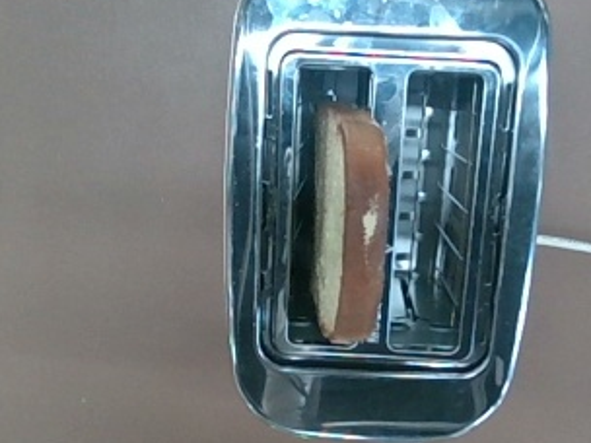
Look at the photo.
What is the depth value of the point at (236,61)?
I'd say 36.4 cm.
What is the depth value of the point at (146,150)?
I'd say 55.5 cm.
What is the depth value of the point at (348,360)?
I'd say 38.5 cm.
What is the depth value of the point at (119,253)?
I'd say 57.0 cm.
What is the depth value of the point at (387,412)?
I'd say 38.7 cm.
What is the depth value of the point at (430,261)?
I'd say 38.7 cm.
